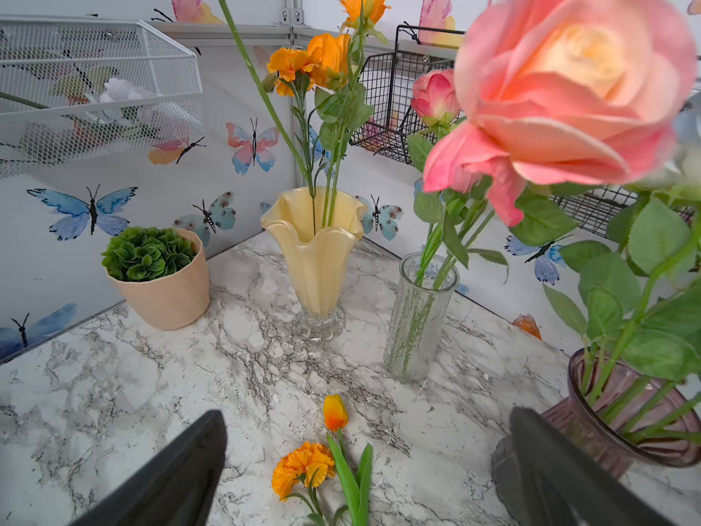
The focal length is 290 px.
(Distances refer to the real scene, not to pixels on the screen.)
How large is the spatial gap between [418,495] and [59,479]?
0.43m

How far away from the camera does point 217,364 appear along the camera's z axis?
48.1 cm

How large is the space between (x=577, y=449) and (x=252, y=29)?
0.71 metres

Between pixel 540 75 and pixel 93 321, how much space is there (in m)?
0.69

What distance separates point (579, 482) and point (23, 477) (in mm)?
564

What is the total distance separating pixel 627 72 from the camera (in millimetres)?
93

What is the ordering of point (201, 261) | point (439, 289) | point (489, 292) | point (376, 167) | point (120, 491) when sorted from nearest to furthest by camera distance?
point (120, 491) → point (439, 289) → point (201, 261) → point (489, 292) → point (376, 167)

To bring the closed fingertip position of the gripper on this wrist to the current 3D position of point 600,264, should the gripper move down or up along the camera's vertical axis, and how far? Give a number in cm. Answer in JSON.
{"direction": "up", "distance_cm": 4.9}

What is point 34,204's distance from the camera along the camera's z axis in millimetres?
477

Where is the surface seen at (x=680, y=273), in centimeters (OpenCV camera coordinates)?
(22.4, 0.7, 19.1)

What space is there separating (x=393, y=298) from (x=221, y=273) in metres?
0.37

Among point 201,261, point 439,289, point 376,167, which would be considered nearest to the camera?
point 439,289

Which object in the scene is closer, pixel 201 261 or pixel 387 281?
pixel 201 261

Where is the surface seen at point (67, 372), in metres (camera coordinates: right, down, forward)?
(-0.426, 0.153, 0.461)

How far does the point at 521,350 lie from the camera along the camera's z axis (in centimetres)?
53.0

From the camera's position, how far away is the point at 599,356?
0.25 metres

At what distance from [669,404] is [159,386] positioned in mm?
595

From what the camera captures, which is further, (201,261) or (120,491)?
(201,261)

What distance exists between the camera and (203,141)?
24.51 inches

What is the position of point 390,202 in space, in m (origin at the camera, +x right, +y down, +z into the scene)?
(0.094, -0.133, 0.687)

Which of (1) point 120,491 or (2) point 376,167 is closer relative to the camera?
(1) point 120,491

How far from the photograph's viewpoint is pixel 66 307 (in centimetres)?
55.9

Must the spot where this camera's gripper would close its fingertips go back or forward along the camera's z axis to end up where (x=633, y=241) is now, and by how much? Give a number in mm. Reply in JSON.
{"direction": "forward", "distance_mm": 104}

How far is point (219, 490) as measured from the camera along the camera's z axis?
362 millimetres

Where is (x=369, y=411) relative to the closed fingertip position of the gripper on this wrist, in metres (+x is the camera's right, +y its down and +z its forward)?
(0.024, 0.155, 0.341)

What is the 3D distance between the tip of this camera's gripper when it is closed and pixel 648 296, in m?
0.24

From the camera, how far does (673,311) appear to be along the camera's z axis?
203mm
